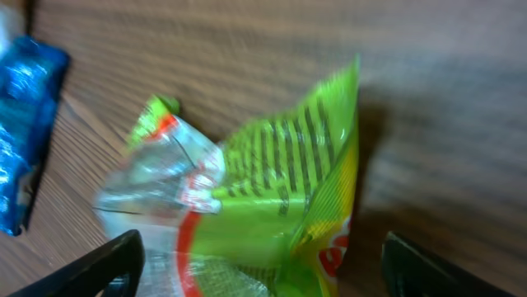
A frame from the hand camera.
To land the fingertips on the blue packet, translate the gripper 18cm left, 4cm up and 15cm forward.
